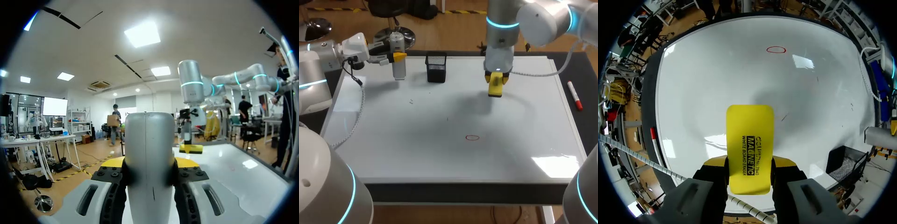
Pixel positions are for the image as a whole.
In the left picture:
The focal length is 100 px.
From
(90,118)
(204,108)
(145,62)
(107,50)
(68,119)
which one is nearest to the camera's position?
(204,108)

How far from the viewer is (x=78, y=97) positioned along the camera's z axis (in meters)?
3.829

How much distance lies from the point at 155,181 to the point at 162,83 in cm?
448.1

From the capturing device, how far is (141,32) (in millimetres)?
1355

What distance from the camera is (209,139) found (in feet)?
10.395

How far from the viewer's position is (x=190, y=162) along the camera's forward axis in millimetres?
86

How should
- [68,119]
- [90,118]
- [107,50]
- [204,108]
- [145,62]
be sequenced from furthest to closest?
[90,118]
[68,119]
[145,62]
[107,50]
[204,108]

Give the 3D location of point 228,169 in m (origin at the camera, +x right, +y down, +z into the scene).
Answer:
(0.309, 0.219, 0.265)

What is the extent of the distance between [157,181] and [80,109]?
520.3 cm

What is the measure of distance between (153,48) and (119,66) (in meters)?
1.218

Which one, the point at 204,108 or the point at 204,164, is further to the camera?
the point at 204,108

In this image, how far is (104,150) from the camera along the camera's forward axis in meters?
2.824

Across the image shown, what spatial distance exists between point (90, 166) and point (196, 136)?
165.69 inches

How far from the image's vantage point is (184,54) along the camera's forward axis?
2183 mm

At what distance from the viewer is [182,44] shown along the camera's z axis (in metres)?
1.805

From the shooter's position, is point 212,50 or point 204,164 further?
point 212,50

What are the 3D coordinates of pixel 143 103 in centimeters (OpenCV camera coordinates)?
(-43.8, -64.6, 521.0)

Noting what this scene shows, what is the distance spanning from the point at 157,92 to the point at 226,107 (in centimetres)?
375.0

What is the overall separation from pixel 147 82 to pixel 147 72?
810 mm

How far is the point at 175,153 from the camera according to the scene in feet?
1.876

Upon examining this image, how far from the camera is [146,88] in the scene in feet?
15.670

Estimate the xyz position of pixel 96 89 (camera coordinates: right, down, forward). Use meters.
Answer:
(-2.745, -1.300, 4.235)

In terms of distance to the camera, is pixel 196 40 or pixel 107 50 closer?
pixel 196 40
